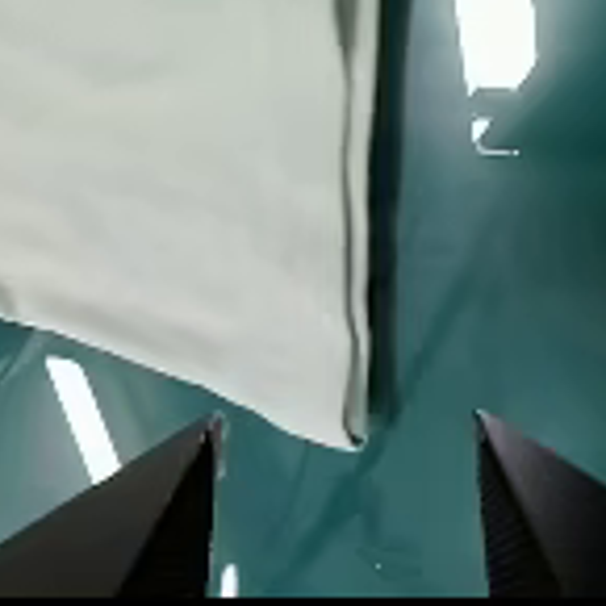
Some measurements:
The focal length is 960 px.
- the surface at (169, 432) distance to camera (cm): 27.6
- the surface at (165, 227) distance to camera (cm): 23.4
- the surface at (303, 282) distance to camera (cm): 22.3
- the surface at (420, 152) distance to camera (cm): 19.1
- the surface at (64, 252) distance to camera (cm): 25.6
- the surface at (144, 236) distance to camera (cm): 23.9
